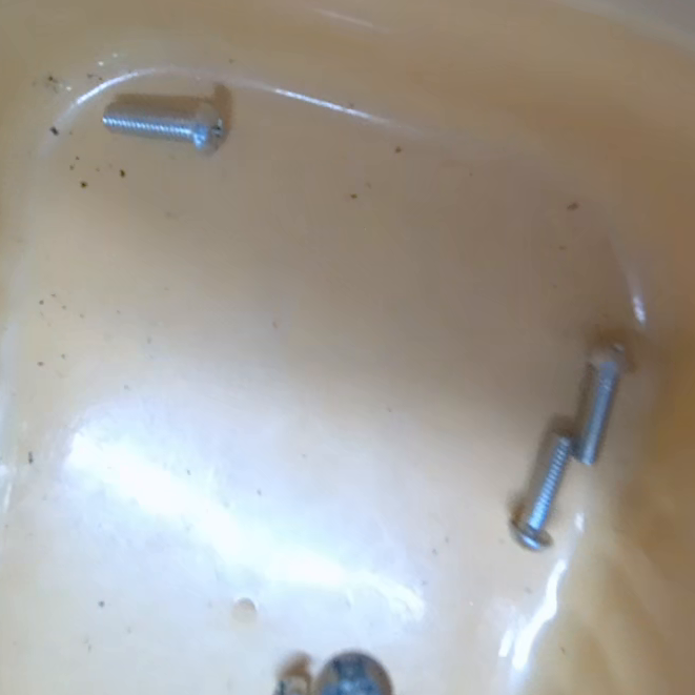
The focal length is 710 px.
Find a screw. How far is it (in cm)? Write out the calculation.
Position in the image: (532, 513)
Edge pixels: (527, 548), (556, 430)
Size in pixels = √((556 − 527)² + (548 − 430)²) = 122 px
Physical size ≈ 2.5 cm
Distance from the camera = focal length × physical size / size in pixels = 710 × 2.5 / 122 = 14.5 cm
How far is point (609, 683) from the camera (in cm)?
15.3
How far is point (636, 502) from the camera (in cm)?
15.0
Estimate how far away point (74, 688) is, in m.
0.170
